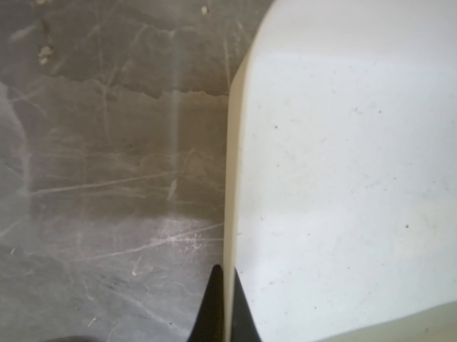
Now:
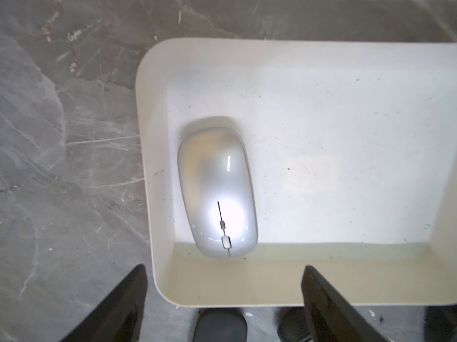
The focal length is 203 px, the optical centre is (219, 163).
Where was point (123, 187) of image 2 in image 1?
[136, 254]
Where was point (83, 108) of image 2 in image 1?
[66, 131]
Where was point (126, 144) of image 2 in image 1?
[144, 189]
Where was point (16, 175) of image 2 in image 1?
out of view
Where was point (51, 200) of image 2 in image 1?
[3, 287]
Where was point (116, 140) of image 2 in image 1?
[127, 183]
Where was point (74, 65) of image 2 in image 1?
[47, 52]
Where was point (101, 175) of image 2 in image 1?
[98, 240]
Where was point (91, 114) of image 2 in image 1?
[82, 140]
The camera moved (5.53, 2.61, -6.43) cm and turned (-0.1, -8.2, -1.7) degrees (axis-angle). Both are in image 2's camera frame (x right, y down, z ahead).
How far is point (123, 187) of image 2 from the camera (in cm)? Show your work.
Same point in image 1: (136, 254)
Lens distortion: small, but non-square pixels can throw off triangulation
Depth: about 18.2 cm
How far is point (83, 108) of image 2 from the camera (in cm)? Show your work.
Same point in image 1: (66, 131)
Lens distortion: small
Without the rotation = (66, 131) rotated by (0.1, 8.2, 1.7) degrees = (108, 130)
Parallax in x = 108 - 83 = 25 px
Pixels from centre = 108 - 219 = -111 px
Depth = (focal length * move right - pixels from centre * move ahead) / parallax = (203 * 5.53 - (-111) * (-6.43)) / 25 = (1122.59 - 713.73) / 25 = 408.86 / 25 = 16.4 cm
